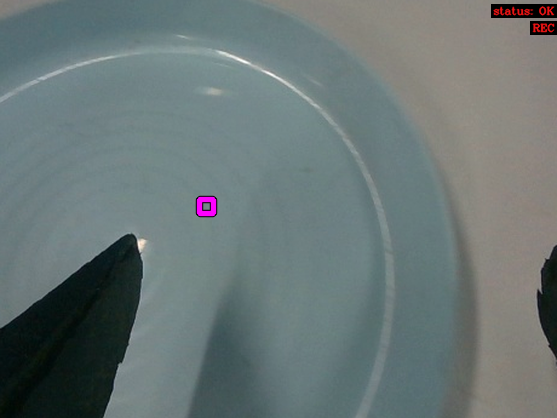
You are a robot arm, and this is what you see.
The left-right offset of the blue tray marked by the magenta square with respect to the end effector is 3.7 cm left.
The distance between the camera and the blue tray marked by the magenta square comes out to 14.7 cm.
